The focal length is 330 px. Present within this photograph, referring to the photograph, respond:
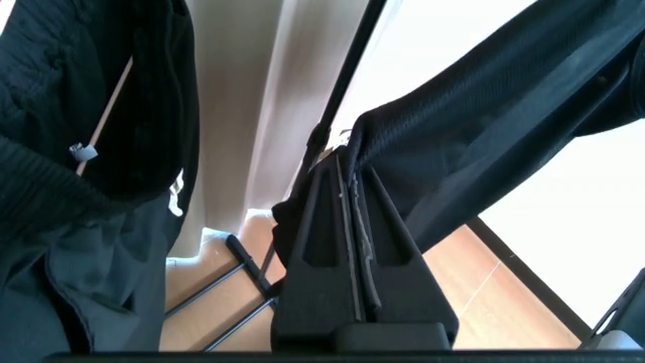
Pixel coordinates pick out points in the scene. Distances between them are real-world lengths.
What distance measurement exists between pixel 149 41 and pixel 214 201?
2.698 ft

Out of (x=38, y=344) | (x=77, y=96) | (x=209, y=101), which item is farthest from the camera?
(x=209, y=101)

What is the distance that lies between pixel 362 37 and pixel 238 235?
3.446ft

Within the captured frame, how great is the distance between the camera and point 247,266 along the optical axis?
4.113ft

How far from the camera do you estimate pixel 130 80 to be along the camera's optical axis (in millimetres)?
300

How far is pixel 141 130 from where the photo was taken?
0.29m

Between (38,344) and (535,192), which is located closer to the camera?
(38,344)

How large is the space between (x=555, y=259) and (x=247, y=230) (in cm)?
133.3

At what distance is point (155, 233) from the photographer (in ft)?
1.08

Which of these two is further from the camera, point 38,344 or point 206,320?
point 206,320

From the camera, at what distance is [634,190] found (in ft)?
3.63

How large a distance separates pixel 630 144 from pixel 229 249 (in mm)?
1447

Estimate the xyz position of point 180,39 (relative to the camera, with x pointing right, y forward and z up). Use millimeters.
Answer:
(-150, 351, 153)

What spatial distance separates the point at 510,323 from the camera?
140.6 cm

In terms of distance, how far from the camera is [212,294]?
117.0 centimetres

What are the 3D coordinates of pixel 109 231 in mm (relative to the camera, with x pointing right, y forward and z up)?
(-154, 237, -37)

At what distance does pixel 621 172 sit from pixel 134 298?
1.47m

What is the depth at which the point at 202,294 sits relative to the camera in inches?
45.62

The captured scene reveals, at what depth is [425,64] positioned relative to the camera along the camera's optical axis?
1.01 metres

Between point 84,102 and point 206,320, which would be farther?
point 206,320

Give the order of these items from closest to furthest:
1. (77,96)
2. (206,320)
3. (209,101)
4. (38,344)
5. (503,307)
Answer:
(38,344) → (77,96) → (209,101) → (206,320) → (503,307)

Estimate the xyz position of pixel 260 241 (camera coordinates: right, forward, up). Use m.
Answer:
(-0.241, 1.337, -0.246)

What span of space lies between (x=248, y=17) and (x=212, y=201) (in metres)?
0.65
